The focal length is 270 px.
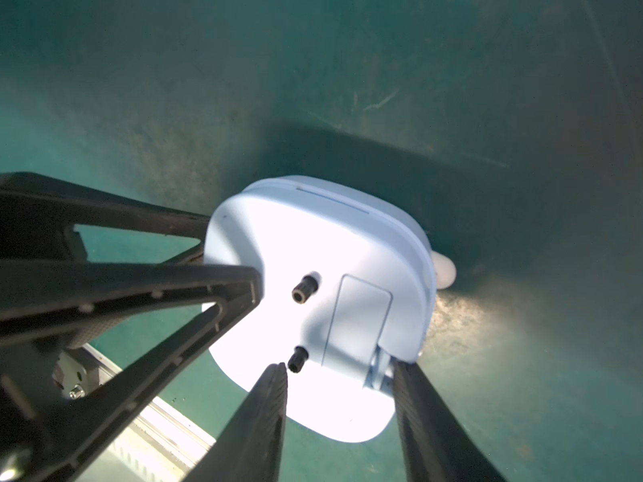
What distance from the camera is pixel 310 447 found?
0.183 metres

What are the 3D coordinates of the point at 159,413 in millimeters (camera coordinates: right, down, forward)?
(-137, 136, 244)

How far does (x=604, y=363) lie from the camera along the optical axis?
4.05 inches

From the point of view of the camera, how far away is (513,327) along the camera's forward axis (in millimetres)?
112

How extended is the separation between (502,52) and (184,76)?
141 millimetres

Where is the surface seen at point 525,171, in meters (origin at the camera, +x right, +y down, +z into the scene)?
(0.074, -0.024, 0.094)

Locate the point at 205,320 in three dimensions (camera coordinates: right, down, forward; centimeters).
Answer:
(-3.9, 2.5, 9.5)

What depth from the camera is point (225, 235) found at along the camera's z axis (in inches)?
4.09

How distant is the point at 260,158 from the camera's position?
0.439 ft

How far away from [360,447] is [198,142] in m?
0.187

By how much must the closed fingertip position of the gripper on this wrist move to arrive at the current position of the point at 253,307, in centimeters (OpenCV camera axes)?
(-3.4, -2.3, 0.7)

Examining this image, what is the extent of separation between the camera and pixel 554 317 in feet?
0.343

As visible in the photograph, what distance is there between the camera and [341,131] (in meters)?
0.115

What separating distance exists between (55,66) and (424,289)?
0.244 metres

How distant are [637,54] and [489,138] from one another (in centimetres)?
4.3

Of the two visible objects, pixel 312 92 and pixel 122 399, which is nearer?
pixel 122 399

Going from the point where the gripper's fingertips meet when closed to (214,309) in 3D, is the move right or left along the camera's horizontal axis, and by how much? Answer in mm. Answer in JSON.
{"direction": "left", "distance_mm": 46}

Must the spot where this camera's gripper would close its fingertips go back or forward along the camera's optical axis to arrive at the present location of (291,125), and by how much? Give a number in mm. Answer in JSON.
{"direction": "forward", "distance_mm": 26}

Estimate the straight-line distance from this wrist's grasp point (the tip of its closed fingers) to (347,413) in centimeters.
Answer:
1.8

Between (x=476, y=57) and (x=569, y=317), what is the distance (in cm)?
9.8

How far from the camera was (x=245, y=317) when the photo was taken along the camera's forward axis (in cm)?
11.3

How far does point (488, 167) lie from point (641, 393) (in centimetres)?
10.0

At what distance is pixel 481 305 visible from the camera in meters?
0.114

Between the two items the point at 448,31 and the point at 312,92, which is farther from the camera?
the point at 312,92
